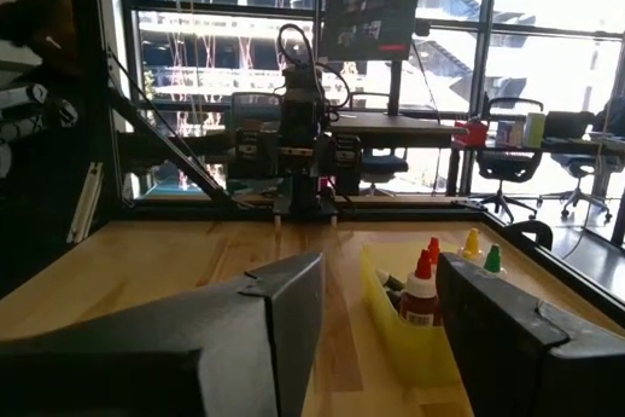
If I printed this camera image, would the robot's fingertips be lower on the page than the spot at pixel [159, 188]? Yes.
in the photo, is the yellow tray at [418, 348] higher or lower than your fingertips In the photo, the yellow tray at [418, 348] appears lower than the fingertips.
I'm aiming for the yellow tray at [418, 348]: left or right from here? Confirmed: right.
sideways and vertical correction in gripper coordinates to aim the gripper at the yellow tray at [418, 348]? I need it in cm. Move 4.8 centimetres to the right and 18.2 centimetres down.
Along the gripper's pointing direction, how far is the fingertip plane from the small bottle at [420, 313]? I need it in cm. About 18.5 centimetres, forward only.
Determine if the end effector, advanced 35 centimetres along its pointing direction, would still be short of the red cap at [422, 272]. no
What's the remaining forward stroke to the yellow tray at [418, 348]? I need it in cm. 17.4 centimetres.
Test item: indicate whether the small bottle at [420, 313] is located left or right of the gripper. right
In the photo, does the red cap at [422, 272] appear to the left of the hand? no
